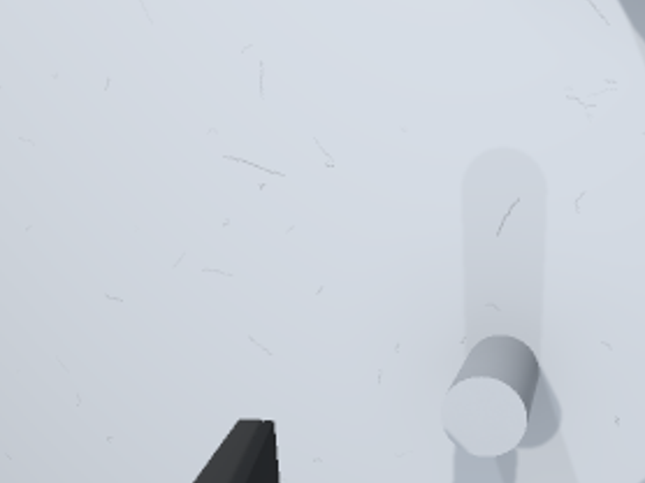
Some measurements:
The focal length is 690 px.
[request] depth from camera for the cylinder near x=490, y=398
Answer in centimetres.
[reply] 15.5
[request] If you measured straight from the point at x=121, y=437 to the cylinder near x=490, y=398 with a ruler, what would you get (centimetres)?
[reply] 15.2
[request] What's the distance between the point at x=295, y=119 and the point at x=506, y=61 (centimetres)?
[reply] 6.1
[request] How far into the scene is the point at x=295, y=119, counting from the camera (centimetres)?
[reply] 19.7
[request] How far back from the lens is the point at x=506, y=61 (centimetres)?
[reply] 17.2
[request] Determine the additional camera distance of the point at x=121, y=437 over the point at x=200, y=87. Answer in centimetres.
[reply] 4.0
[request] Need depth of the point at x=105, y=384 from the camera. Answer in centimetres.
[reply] 24.4
